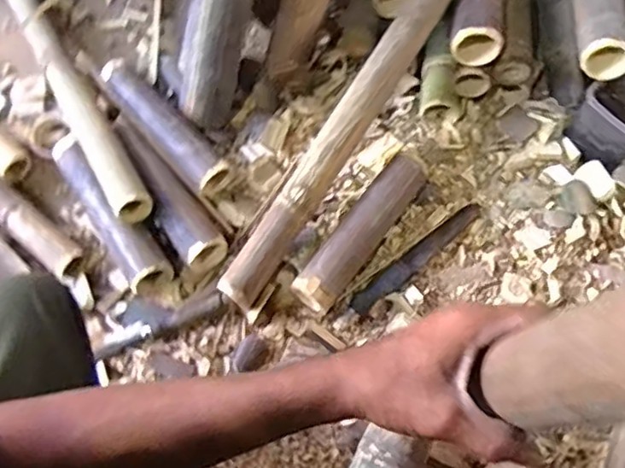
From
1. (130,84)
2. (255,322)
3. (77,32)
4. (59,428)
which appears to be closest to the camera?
(59,428)

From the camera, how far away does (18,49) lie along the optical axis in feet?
3.157

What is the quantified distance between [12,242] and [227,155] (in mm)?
321

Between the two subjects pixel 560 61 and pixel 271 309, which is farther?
pixel 560 61

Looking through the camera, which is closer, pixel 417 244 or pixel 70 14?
pixel 417 244

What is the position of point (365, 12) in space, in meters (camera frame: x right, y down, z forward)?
(0.091, -0.386, 1.070)

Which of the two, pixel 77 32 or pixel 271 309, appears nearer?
pixel 271 309

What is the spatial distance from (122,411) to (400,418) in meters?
0.171

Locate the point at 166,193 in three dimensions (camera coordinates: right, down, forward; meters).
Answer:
(-0.193, -0.054, 0.811)

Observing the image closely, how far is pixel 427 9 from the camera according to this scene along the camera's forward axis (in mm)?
841

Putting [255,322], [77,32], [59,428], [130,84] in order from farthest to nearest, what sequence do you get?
[77,32], [130,84], [255,322], [59,428]

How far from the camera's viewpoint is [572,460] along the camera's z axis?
0.758m

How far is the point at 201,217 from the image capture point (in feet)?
2.724

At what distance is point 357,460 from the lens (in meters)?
0.666

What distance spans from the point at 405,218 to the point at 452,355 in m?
0.515

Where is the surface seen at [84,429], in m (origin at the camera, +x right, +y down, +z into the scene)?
(-0.139, 0.119, 0.374)

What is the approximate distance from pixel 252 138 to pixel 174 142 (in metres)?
0.122

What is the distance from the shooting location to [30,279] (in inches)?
24.96

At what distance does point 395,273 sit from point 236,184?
0.855ft

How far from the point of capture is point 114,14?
3.445 feet

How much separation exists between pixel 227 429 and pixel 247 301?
41.3 centimetres

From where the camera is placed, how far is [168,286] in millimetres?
824

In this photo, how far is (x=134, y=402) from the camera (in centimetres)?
38.3
